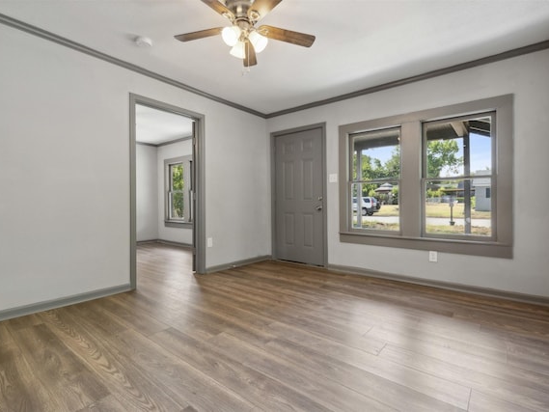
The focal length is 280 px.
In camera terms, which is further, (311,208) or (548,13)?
(311,208)

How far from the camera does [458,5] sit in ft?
7.08

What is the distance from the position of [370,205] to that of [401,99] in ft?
4.64

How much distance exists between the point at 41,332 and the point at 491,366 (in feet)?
10.3

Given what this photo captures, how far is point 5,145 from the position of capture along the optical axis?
2.39 meters

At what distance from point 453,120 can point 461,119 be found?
0.08 m

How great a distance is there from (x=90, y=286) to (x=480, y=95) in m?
4.56

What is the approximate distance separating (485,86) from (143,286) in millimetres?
4454

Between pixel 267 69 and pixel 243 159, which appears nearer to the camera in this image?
pixel 267 69

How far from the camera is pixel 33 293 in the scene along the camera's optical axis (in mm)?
2529

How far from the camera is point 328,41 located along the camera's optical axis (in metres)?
2.66

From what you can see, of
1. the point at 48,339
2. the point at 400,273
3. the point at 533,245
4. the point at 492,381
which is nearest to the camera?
the point at 492,381

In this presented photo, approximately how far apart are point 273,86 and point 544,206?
325 centimetres

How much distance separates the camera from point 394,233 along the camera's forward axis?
3613 millimetres

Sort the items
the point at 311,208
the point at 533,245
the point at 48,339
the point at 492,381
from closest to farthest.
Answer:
the point at 492,381 → the point at 48,339 → the point at 533,245 → the point at 311,208

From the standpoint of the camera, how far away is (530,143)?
269 cm

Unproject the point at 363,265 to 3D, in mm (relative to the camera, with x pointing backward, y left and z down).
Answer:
(-3811, -1225, 824)

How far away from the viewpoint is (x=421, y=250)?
3.35 meters

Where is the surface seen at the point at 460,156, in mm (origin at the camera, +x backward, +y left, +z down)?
(-3166, -2151, -568)

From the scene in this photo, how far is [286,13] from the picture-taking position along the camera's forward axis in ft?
7.49

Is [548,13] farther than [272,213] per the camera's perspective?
No

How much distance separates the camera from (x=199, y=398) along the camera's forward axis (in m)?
1.43

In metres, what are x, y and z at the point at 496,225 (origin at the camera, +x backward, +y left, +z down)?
(-2.89, -2.35, 0.20)
